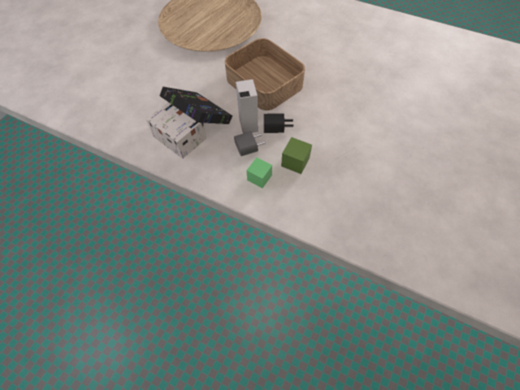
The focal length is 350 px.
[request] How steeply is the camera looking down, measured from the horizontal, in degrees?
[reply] 60 deg
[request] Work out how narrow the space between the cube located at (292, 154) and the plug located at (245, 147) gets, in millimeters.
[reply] 42 millimetres
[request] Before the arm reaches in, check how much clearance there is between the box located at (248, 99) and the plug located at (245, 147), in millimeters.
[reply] 8 millimetres
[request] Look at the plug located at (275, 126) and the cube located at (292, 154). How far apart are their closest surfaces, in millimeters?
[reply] 37 millimetres
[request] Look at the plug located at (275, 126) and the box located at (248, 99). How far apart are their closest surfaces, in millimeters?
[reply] 10 millimetres
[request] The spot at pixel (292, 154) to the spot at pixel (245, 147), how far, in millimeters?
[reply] 85 millimetres
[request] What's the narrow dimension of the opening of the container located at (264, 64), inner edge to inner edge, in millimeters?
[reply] 106 millimetres
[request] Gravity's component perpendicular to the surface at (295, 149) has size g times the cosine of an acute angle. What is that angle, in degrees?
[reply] 0 deg
